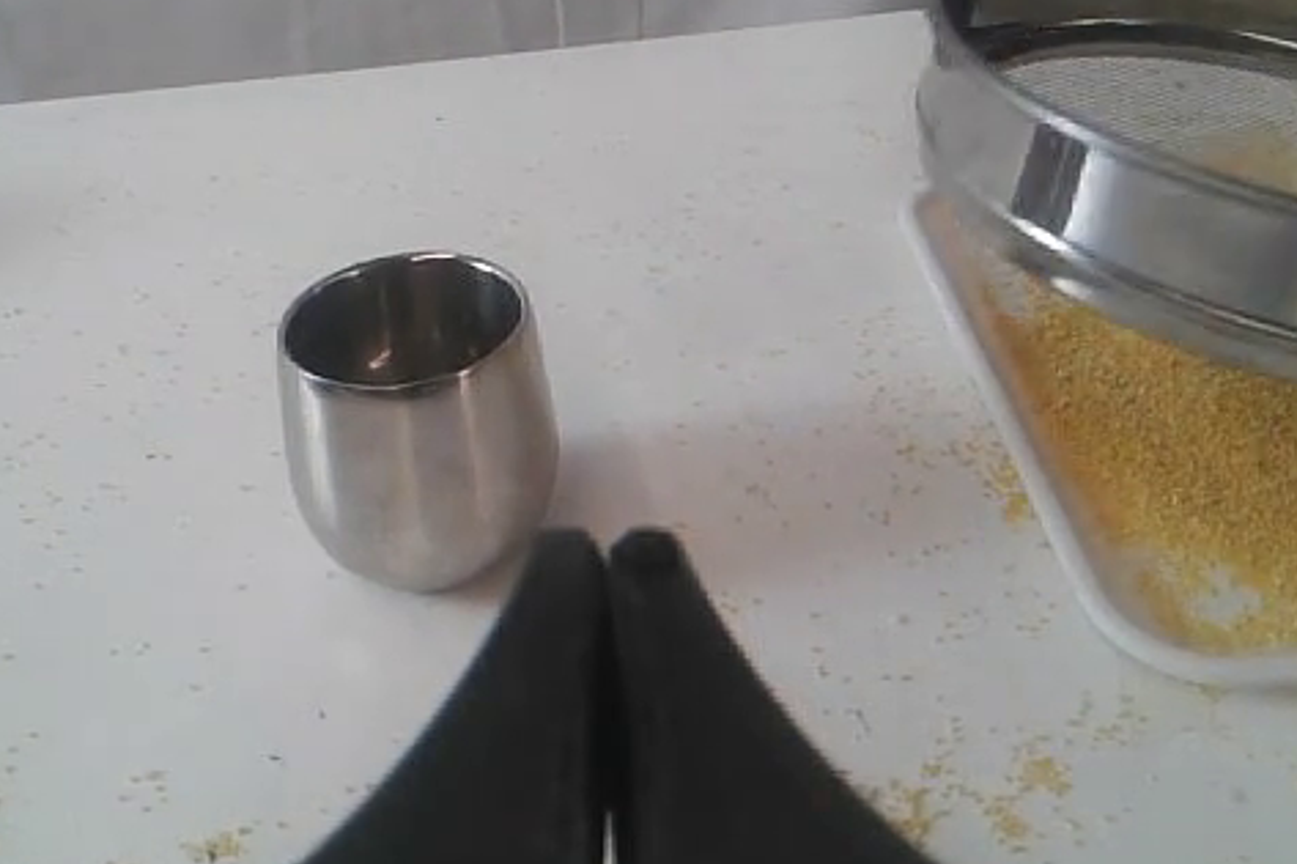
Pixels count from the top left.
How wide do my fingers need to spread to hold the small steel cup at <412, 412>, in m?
approximately 0.071 m
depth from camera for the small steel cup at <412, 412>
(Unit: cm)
approximately 33.2 cm
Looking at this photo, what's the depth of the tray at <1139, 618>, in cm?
approximately 35.2 cm
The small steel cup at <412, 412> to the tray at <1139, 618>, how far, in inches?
approximately 7.7 in
